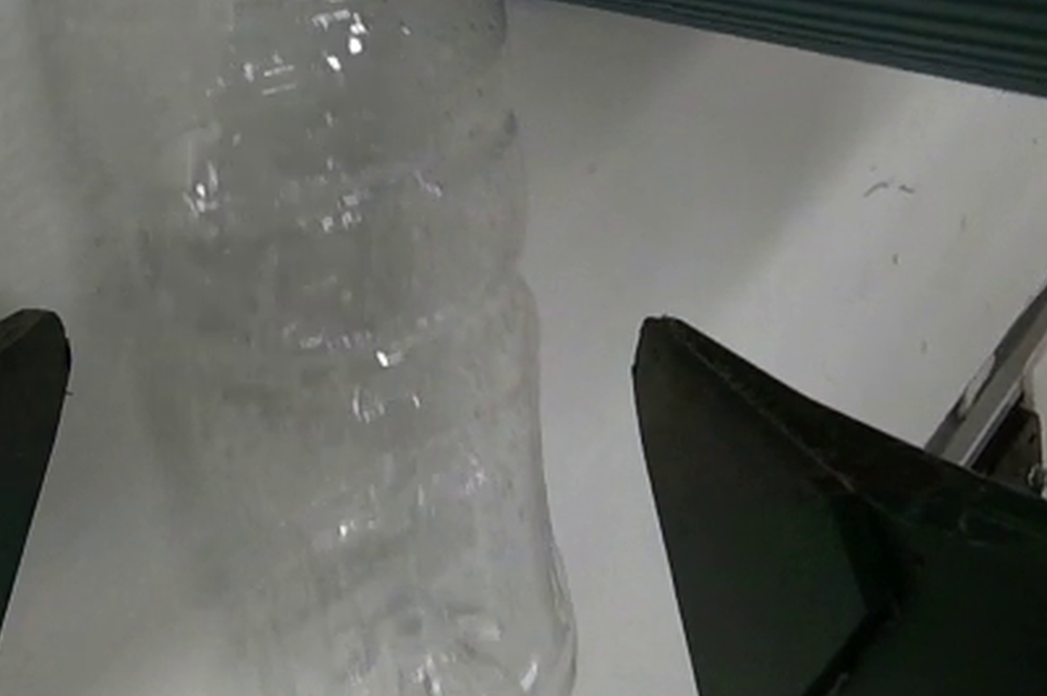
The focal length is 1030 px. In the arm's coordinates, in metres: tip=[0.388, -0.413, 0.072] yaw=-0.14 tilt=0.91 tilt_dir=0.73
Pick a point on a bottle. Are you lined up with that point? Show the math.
Bottle: at (281, 27)
Where the gripper would land if it went straight down: (309, 322)
Offset right in the picture: about -0.005 m
Offset up in the picture: about 0.044 m
Picture right, in the arm's axes = (cos(yaw), sin(yaw)) = (cos(-0.14), sin(-0.14)) = (0.990, -0.140)
Picture up, in the arm's axes = (-sin(yaw), cos(yaw)) = (0.140, 0.990)
Move = offset right * picture right + offset up * picture up = -0.005 * (0.990, -0.140) + 0.044 * (0.140, 0.990) = (0.001, 0.044) m
Goal = tip + move = (0.388, -0.413) + (0.001, 0.044) = (0.389, -0.369) m
Distance to move = sqrt(0.001^2 + 0.044^2) = 0.044 m
Lined up (within 0.02 m)? 0.044 >= 0.02, so no
